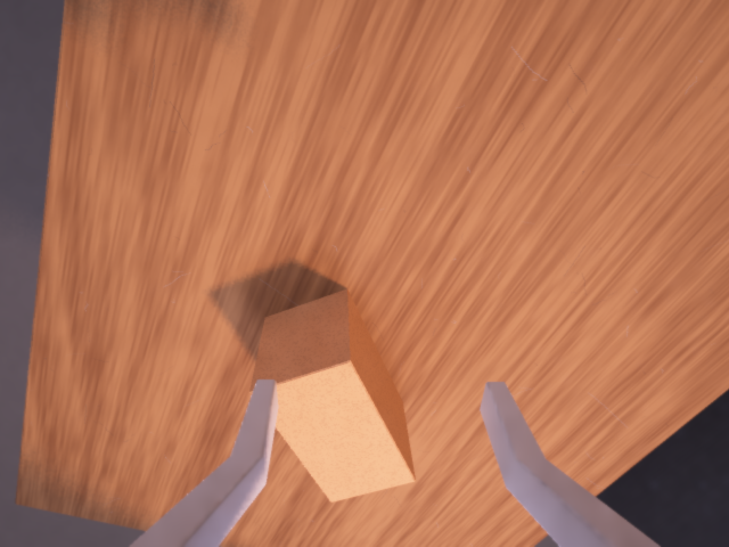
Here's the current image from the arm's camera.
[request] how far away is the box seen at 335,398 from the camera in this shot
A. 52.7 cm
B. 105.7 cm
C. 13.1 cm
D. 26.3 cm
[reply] D. 26.3 cm
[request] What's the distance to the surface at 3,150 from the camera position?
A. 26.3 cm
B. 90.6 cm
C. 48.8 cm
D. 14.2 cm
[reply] B. 90.6 cm
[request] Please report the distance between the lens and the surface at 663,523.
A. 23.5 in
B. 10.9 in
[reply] A. 23.5 in
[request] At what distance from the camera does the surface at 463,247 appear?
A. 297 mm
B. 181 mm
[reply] A. 297 mm
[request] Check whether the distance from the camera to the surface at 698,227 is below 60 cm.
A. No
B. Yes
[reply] B. Yes
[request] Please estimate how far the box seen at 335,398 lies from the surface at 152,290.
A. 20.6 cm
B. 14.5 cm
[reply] B. 14.5 cm
